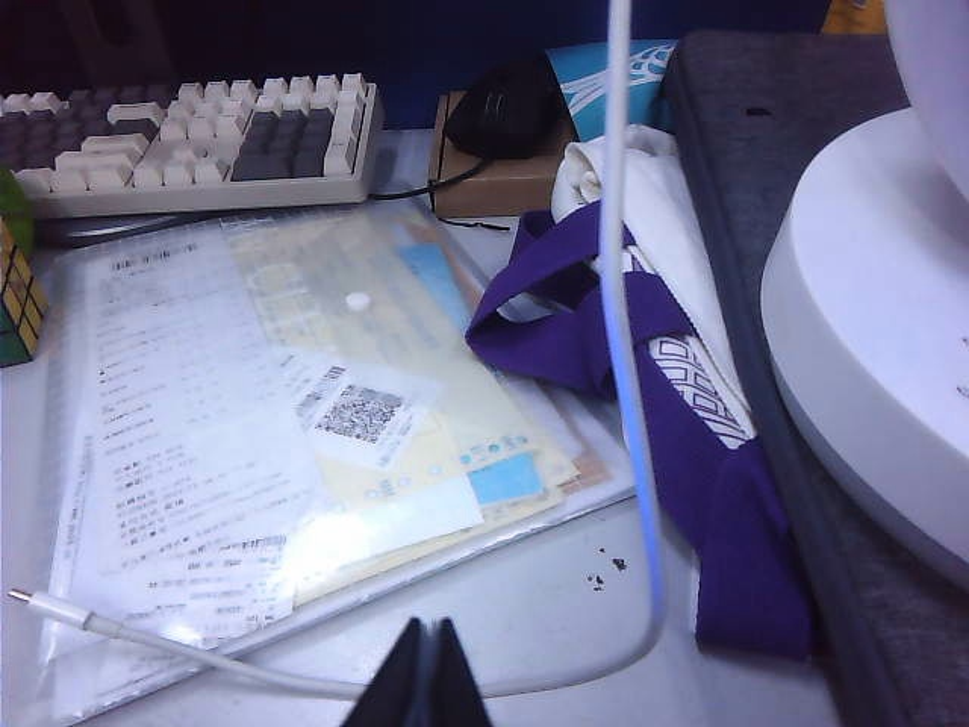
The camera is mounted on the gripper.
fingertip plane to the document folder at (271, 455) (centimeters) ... 14.9
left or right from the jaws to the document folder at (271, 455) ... left
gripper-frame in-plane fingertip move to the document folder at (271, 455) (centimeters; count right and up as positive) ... (-8.2, -9.2)
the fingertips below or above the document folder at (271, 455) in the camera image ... below
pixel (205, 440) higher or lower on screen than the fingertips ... higher
